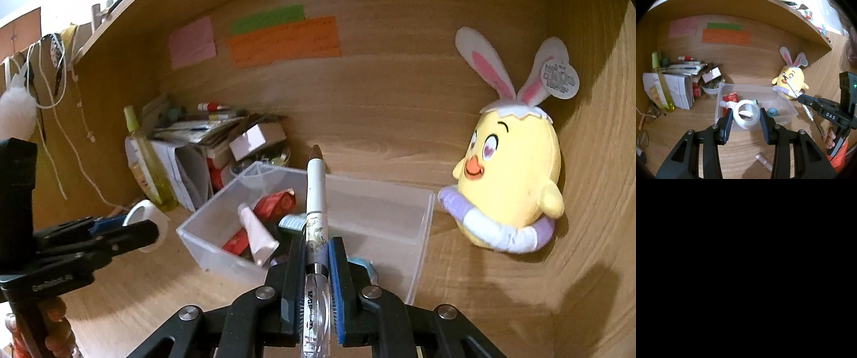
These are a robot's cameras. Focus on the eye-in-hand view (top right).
Need depth of the yellow bunny-eared plush at <797, 79> from the camera.
(A) 349 mm
(B) 553 mm
(C) 220 mm
A
How far from the camera would you say point <771, 91> is?
(A) 368 mm
(B) 1436 mm
(C) 912 mm
(D) 579 mm
A
Of the two, point <690, 49> and point <764, 154>, which one is farther back?
(A) point <690, 49>
(B) point <764, 154>
A
how about point <736, 139>, is it farther than 380 mm from the camera
(A) No
(B) Yes
A
depth of point <732, 157> relative to point <794, 136>, how much more
(A) 65 mm
(B) 42 mm
(C) 99 mm
(D) 153 mm
C
